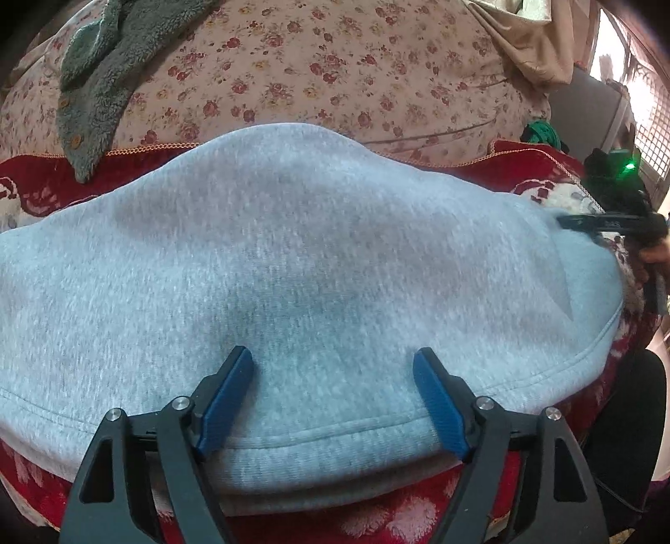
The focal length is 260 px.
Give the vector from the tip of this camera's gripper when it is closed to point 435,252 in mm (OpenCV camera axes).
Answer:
(58, -51, 7)

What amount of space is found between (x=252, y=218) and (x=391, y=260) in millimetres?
77

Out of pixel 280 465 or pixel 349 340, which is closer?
pixel 280 465

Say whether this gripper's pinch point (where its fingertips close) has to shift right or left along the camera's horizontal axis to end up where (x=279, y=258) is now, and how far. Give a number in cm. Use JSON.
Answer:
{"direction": "left", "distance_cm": 2.6}

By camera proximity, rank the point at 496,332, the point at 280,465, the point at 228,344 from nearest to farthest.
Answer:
the point at 280,465
the point at 228,344
the point at 496,332

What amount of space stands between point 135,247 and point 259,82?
0.355 meters

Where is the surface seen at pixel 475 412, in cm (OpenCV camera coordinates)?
(4.7, 4.3, 6.7)

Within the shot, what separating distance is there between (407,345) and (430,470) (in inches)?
2.56

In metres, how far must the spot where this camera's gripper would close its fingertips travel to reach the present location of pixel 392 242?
0.065

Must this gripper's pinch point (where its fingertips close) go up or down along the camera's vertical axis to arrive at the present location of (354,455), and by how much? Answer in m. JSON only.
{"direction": "down", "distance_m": 0.030}

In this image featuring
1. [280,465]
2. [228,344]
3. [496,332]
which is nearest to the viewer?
[280,465]

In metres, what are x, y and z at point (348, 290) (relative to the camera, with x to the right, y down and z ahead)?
(0.008, 0.004, 0.125)

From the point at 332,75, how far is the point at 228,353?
0.450 meters

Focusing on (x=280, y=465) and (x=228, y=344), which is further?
(x=228, y=344)

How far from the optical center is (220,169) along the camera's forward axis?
0.131 m

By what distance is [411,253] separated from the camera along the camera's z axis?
0.135 metres

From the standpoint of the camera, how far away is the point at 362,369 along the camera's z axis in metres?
0.107

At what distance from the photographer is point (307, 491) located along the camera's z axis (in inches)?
3.05

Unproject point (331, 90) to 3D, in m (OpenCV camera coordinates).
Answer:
(-0.003, -0.320, 0.344)

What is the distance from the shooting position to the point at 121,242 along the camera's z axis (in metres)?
0.120

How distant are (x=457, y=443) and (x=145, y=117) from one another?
51.7 centimetres

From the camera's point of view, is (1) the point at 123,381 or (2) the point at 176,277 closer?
(1) the point at 123,381

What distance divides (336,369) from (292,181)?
10.0 cm

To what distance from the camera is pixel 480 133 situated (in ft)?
1.415

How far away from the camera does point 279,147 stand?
0.136 meters

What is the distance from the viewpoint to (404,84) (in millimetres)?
376

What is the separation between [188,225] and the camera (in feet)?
0.419
